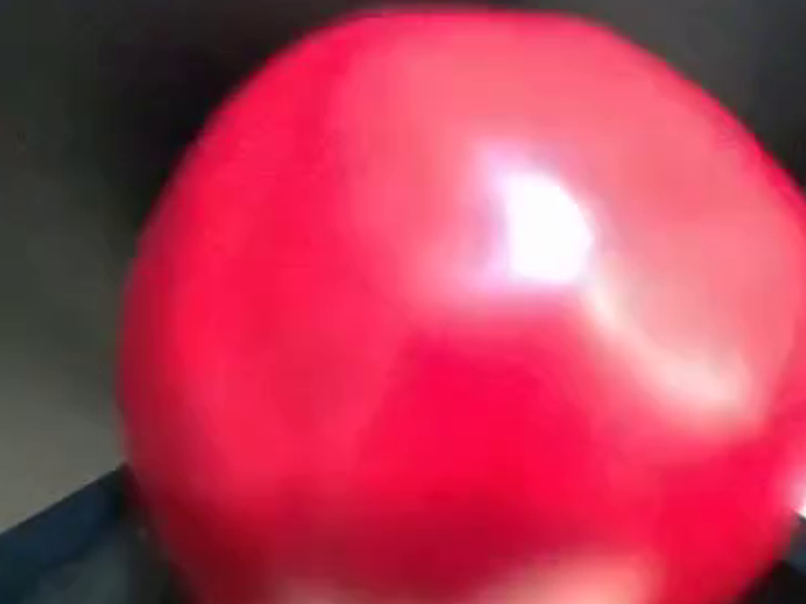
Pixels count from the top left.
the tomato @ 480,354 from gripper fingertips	4.9 centimeters
